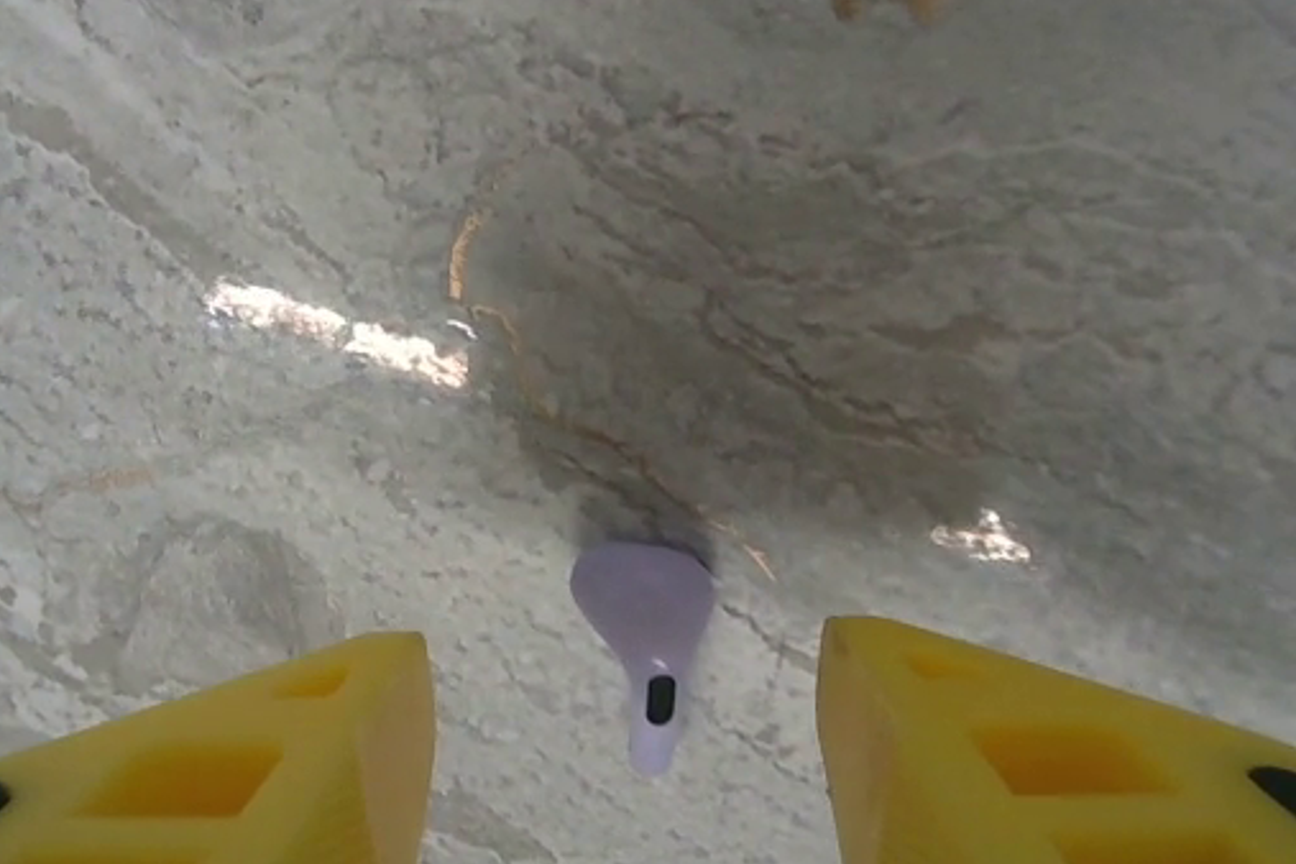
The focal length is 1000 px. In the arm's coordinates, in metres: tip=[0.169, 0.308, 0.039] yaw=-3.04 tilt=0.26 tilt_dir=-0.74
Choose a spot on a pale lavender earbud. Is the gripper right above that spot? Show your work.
Pale lavender earbud: at (642, 596)
Spot straight below the gripper: (654, 564)
Gap right in the picture ≈ -0.001 m
Gap up in the picture ≈ -0.004 m
Picture right, in the arm's axes = (cos(yaw), sin(yaw)) = (cos(-3.04), sin(-3.04)) = (-0.995, -0.101)
Picture up, in the arm's axes = (-sin(yaw), cos(yaw)) = (0.101, -0.995)
Move = gap right × picture right + gap up × picture up = -0.001 × (-0.995, -0.101) + (-0.004) × (0.101, -0.995) = (0.001, 0.004) m
New position = tip + move = (0.169, 0.308) + (0.001, 0.004) = (0.170, 0.312) m
Length of the move = √(0.001² + 0.004²) = 0.004 m
Lined up (within 0.02 m)? 0.004 < 0.02, so yes
